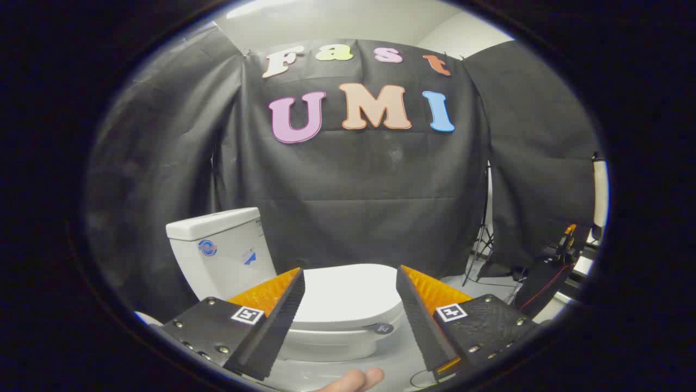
1. Between the spot at pixel (352, 238) and the spot at pixel (308, 154), what's the distance (millimetres)? Roughly is fine.
Around 525 millimetres, point to point.
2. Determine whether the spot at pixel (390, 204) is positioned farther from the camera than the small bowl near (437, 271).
I don't see a small bowl.
3. For the tank near (218, 244) and the spot at pixel (346, 97), which is farther from the camera?
The spot at pixel (346, 97), by depth.
